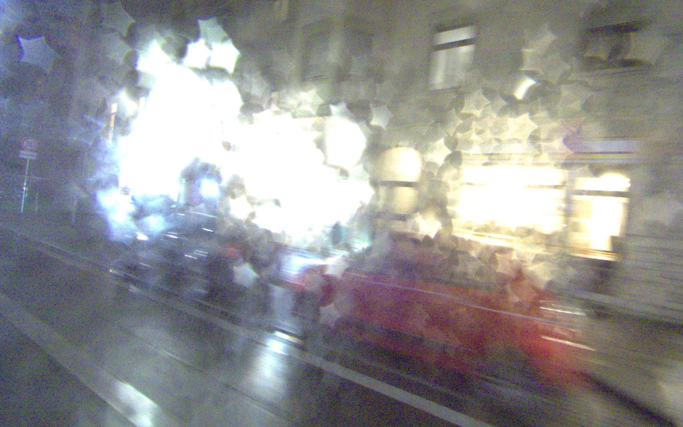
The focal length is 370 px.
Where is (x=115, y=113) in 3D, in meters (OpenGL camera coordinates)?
(-15.76, 6.71, -25.60)

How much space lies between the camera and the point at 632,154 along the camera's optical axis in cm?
788

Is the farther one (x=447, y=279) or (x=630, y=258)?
(x=630, y=258)

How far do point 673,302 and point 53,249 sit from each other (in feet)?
47.1

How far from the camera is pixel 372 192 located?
11807 millimetres

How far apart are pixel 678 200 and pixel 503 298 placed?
6518 millimetres

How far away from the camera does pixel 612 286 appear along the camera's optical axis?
7902 millimetres

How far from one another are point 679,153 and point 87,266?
41.2ft

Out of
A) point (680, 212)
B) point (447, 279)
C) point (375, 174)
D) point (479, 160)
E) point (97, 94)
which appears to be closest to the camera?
point (447, 279)

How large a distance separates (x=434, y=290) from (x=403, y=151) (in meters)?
8.05

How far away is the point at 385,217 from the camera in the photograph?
11.6 meters

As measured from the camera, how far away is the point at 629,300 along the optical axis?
7.68 metres

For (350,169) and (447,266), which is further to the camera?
(350,169)

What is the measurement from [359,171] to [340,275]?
7692 millimetres

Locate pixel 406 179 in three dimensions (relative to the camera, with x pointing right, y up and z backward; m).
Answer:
(1.99, 1.00, -11.21)

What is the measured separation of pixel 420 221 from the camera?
1061cm

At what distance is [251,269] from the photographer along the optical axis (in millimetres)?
6358

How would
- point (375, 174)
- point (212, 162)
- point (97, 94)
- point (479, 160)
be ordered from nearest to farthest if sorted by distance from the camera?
point (479, 160) < point (375, 174) < point (212, 162) < point (97, 94)

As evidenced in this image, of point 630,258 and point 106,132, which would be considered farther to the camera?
point 106,132

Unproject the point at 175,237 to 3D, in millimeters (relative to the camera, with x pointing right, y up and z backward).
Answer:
(-3141, -445, -6926)

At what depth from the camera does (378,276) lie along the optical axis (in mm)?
4260

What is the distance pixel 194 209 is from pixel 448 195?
1273 cm

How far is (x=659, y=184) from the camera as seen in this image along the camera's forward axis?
25.0 feet
